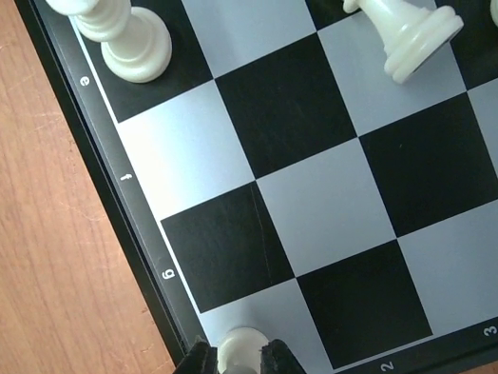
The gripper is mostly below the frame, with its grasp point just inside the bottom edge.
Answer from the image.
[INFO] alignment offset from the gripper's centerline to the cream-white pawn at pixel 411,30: Right 1.6 inches, then up 3.0 inches.
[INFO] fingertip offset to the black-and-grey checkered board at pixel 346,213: Right 1.2 inches, then up 1.1 inches, then forward 1.1 inches.
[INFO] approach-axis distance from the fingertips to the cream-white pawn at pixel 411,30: 1.2 inches.
